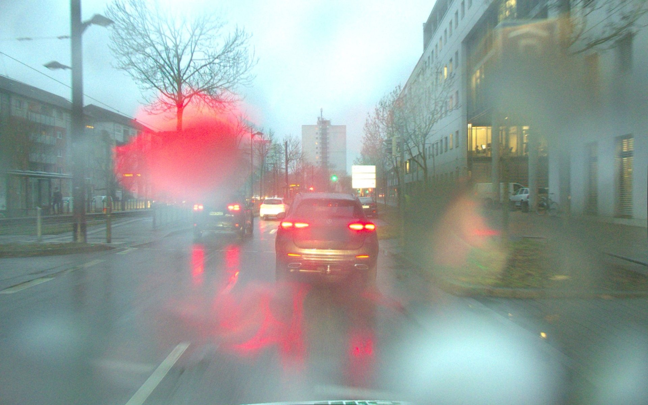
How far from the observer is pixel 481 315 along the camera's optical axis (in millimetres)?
7329

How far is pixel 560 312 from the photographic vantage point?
7400mm

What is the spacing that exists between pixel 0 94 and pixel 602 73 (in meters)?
69.3

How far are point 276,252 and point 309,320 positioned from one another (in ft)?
3.85

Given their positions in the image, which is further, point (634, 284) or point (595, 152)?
point (595, 152)

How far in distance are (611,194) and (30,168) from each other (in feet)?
250

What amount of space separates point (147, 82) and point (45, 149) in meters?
65.2

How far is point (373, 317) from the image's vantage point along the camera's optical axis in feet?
29.1

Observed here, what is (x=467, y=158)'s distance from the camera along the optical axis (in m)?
48.0

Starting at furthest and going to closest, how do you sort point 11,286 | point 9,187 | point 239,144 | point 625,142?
point 239,144
point 9,187
point 625,142
point 11,286

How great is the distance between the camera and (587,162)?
2354cm

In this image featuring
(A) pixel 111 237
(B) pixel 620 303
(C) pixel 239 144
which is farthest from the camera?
(C) pixel 239 144

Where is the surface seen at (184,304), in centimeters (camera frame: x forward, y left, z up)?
(786, 209, -144)

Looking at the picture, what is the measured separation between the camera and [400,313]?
8.56 metres

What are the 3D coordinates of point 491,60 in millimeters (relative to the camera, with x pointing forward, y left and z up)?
(9374, -2789, 2270)

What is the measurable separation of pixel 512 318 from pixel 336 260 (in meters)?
2.93

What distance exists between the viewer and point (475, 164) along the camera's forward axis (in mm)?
48750

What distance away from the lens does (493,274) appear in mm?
9844

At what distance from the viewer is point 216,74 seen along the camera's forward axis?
23630 mm

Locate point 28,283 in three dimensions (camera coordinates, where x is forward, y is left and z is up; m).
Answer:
(9.63, 5.31, -1.42)

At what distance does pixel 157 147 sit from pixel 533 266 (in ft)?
155

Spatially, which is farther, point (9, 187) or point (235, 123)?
point (235, 123)
